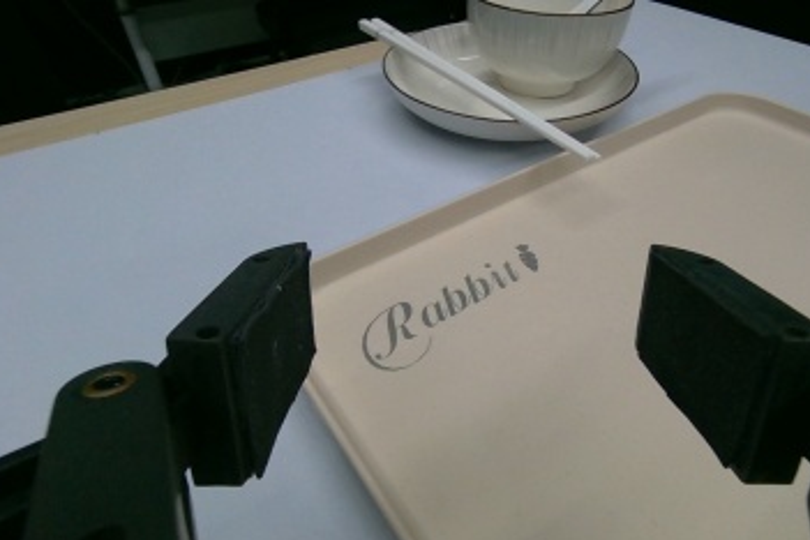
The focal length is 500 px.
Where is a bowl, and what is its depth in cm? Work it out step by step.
Location: (548, 47)
Edges: (478, 48), (617, 48)
Size in pixels = 617 - 478 = 139 px
True size ≈ 9.3 cm
Depth = focal length * true size / size in pixels = 500 * 9.3 / 139 = 33.5 cm
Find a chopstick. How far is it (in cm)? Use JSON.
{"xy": [375, 28], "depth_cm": 37.3}
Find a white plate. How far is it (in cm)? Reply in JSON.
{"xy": [451, 45], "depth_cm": 41.7}
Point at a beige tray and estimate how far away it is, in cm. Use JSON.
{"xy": [518, 439], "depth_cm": 17.8}
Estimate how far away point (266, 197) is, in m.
0.286
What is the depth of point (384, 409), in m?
0.186
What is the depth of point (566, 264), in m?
0.246
